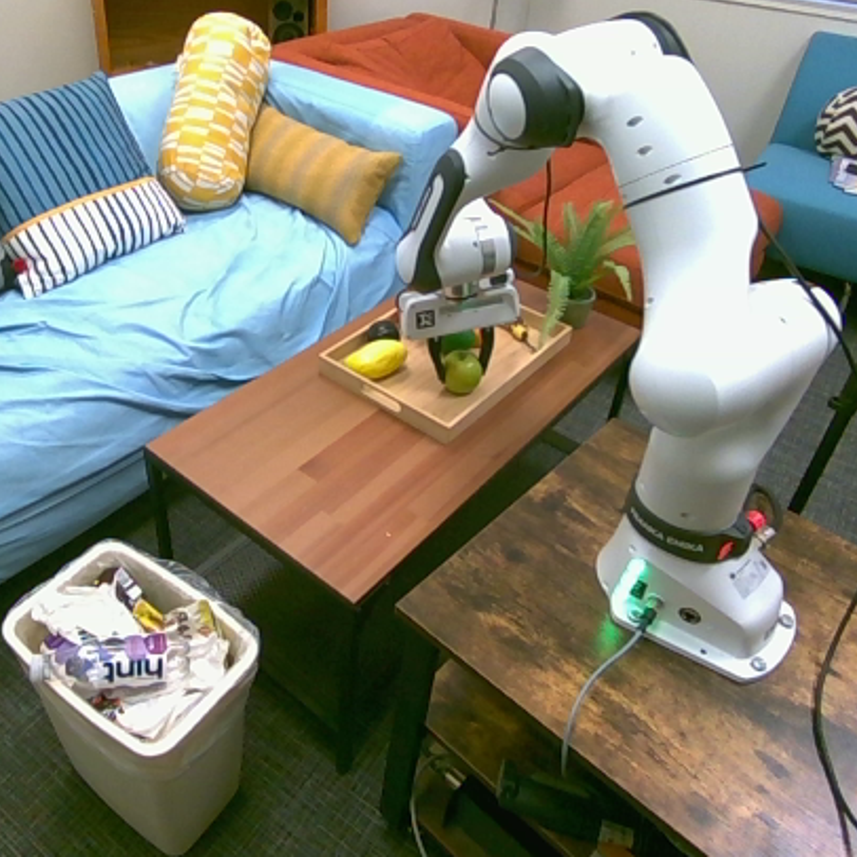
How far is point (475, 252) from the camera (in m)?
1.209
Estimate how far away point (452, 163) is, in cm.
108.2
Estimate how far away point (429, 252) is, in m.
1.174
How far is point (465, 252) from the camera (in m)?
1.205
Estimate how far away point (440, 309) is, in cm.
137.9
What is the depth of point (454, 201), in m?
1.096
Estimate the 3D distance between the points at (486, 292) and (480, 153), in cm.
34.9
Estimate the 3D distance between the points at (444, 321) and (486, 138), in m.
0.406
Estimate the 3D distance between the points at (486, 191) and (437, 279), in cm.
16.5
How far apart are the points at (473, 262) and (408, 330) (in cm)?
21.1
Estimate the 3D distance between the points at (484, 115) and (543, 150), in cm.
8.5
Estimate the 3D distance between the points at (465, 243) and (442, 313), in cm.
20.0
